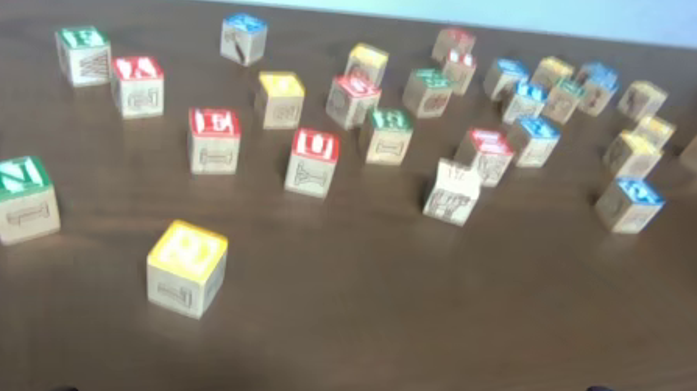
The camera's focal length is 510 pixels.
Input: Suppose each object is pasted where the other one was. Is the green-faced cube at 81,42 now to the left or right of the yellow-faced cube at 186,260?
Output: right
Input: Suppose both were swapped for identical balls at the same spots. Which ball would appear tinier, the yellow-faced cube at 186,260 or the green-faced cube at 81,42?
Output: the green-faced cube
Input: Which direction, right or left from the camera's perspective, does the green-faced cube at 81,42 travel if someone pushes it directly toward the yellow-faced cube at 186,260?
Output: right
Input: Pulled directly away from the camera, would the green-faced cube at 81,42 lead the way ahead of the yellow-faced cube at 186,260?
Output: yes
